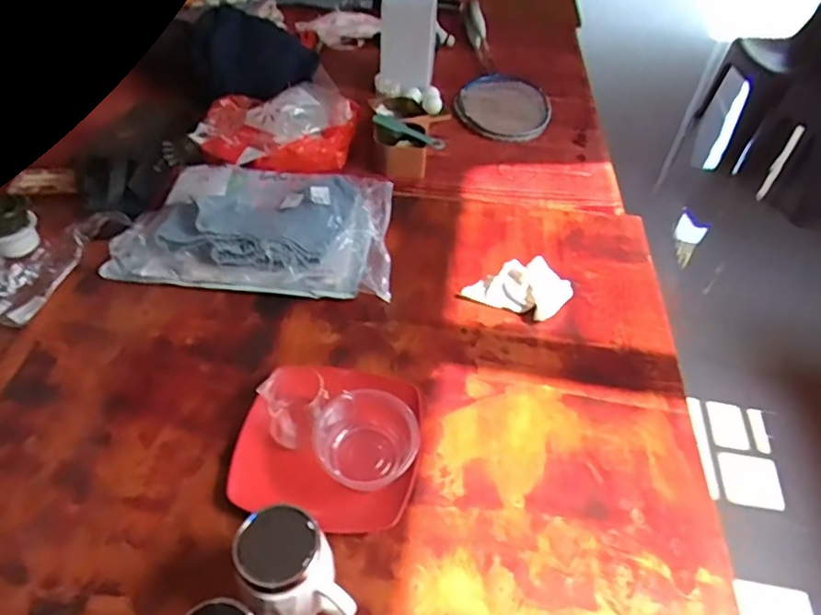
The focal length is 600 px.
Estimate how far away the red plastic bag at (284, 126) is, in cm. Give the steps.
Edges: (204, 153), (358, 105)
Real size ≈ 30.0 cm
Size in pixels = √((358 - 204)² + (153 - 105)²) = 161 px
Distance = focal length · real size / size in pixels = 600 · 30.0 / 161 = 111.8 cm
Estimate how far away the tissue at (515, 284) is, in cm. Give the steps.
Edges: (464, 286), (554, 315)
Real size ≈ 14.0 cm
Size in pixels = √((554 - 464)² + (315 - 286)²) = 95 px
Distance = focal length · real size / size in pixels = 600 · 14.0 / 95 = 88.4 cm
